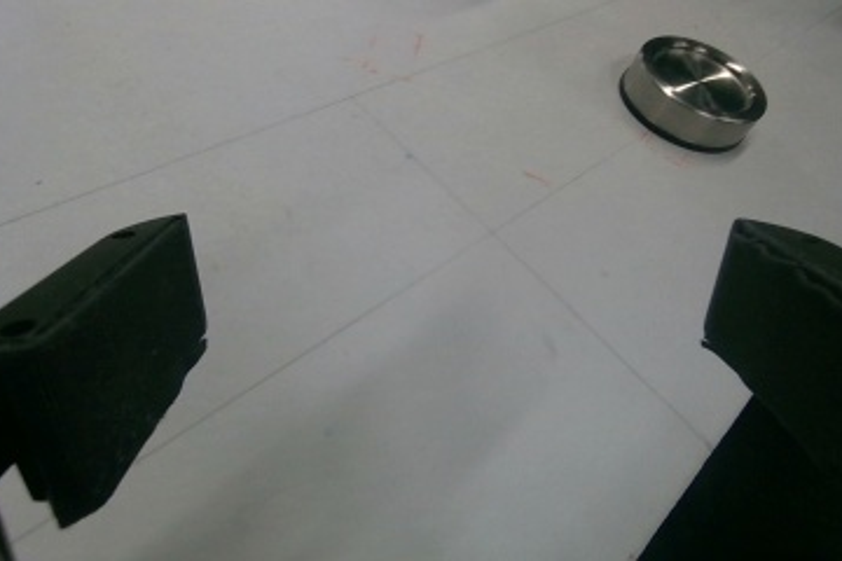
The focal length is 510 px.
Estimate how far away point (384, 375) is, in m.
0.161
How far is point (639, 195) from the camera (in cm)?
23.4
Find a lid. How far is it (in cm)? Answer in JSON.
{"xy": [691, 89], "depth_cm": 26.1}
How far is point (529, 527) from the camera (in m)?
0.145
